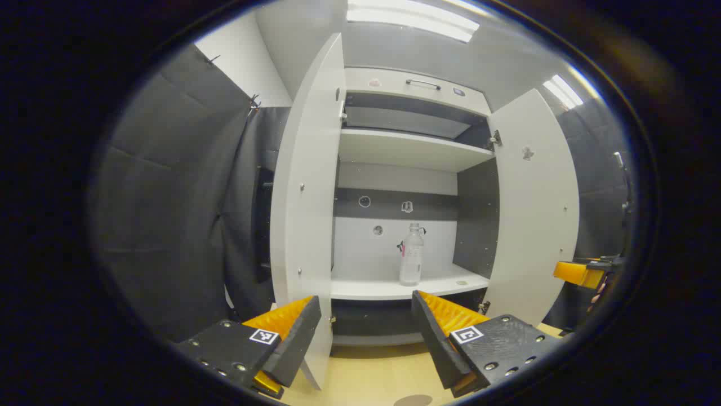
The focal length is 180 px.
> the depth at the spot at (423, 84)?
0.432 meters
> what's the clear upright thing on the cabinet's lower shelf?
a bottle
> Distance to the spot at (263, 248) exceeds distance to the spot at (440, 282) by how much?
0.347 meters
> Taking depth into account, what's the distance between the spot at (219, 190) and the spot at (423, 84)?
1.073 meters
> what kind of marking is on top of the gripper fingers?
black and white square tags
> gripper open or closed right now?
open
